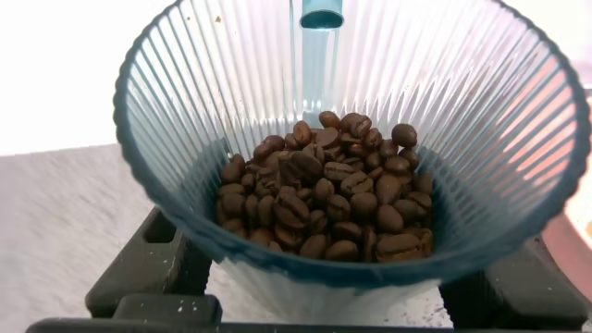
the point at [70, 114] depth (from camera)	0.313 m
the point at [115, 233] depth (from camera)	0.266 m
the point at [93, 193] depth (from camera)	0.300 m
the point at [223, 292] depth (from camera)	0.217 m
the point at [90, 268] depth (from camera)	0.251 m
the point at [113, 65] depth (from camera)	0.265 m
